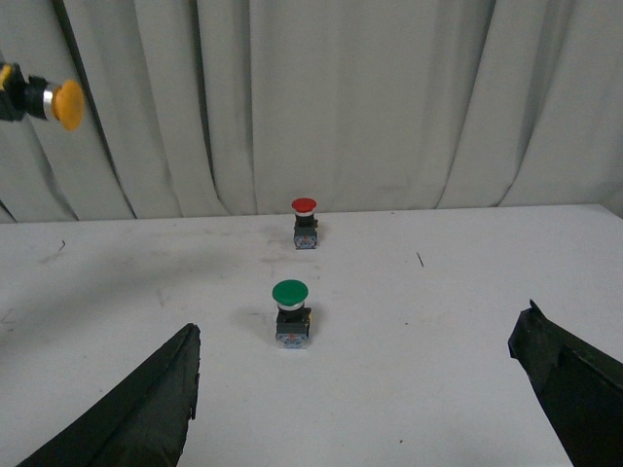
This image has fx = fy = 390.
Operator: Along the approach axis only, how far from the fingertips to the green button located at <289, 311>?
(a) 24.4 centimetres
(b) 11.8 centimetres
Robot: a
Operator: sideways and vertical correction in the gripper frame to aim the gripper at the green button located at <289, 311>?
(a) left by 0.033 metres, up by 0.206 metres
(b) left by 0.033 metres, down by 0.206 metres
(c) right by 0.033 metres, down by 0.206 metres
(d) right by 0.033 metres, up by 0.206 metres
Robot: b
